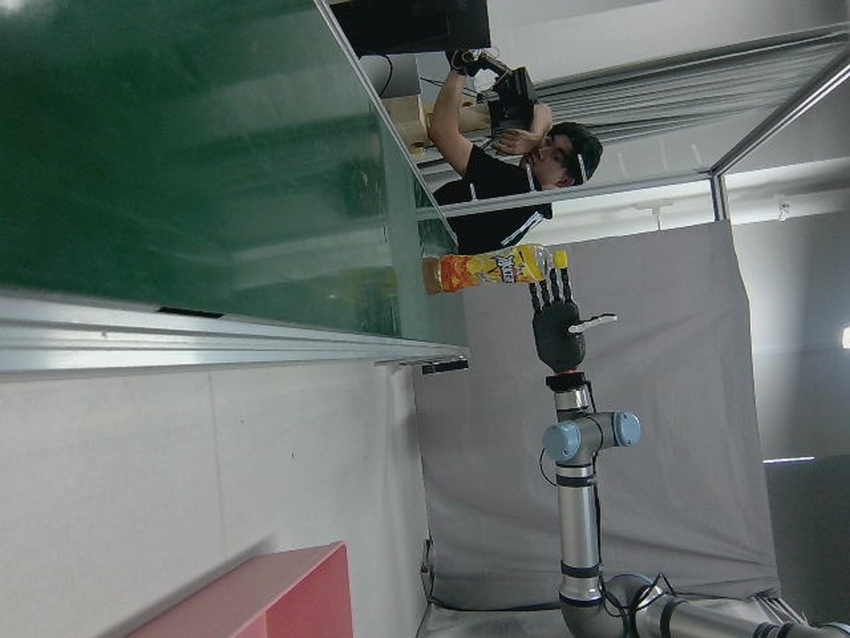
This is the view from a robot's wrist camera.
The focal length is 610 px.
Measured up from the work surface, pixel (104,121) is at zero centimetres.
